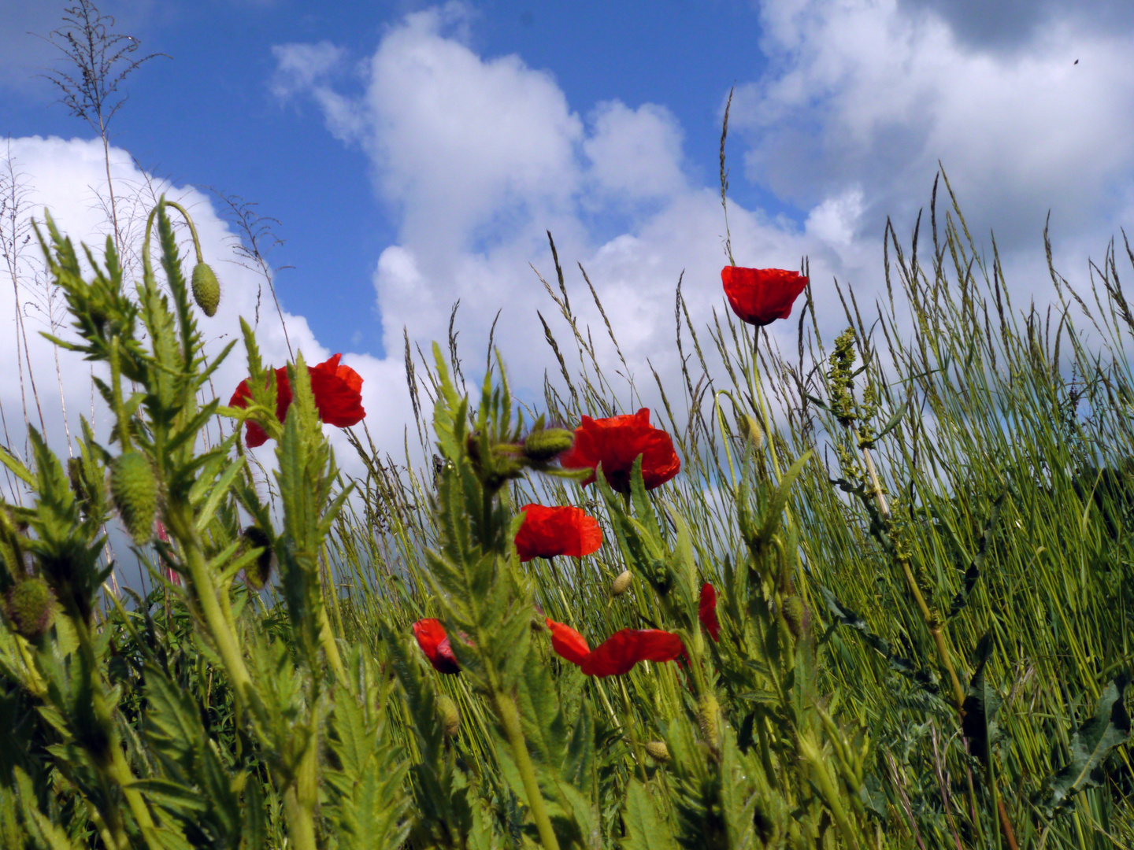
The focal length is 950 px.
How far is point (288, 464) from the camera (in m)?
0.260
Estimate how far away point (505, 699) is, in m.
0.265
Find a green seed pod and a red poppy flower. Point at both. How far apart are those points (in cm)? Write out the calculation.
Green seed pod: at (135, 493), depth ≈ 25.3 cm
Red poppy flower: at (613, 648), depth ≈ 41.6 cm
Offset across the image ≈ 15.8 cm
Depth offset = 41.6 - 25.3 = 16.3 cm
Total distance = √(offset across the image² + depth offset²) = √(15.8² + 16.3²) = 22.7 cm
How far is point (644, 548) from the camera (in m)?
0.383
